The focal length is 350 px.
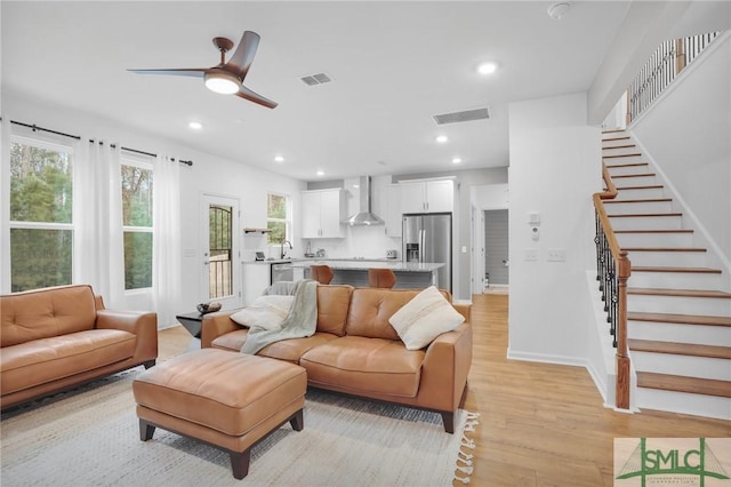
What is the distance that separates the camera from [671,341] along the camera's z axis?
2865mm

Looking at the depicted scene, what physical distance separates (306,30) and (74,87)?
2.53m

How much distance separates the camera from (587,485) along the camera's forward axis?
1.75 m

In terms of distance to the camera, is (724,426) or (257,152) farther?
(257,152)

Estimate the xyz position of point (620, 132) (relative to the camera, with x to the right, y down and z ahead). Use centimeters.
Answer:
(406, -177, 559)

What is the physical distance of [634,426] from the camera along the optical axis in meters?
2.30

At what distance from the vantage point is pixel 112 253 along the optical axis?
4250mm

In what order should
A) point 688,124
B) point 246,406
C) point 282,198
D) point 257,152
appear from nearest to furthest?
point 246,406, point 688,124, point 257,152, point 282,198

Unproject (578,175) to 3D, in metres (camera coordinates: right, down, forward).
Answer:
(2.06, -0.66, 3.40)

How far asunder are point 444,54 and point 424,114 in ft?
4.43

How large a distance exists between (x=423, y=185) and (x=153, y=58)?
16.3 feet

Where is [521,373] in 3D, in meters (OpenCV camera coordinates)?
(1.44, 1.20, 3.25)

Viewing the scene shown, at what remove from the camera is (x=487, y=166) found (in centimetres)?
671

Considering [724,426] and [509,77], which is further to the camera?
[509,77]

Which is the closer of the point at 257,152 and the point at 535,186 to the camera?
the point at 535,186

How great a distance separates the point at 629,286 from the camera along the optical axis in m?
3.40

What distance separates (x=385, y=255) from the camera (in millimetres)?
7688

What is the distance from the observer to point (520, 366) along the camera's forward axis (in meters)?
3.42

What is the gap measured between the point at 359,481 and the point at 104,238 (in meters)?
4.09

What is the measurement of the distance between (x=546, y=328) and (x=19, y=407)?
4464 mm

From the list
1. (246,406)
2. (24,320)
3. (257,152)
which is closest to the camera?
(246,406)

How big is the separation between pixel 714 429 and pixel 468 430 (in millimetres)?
1582

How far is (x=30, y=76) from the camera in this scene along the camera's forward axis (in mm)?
3107
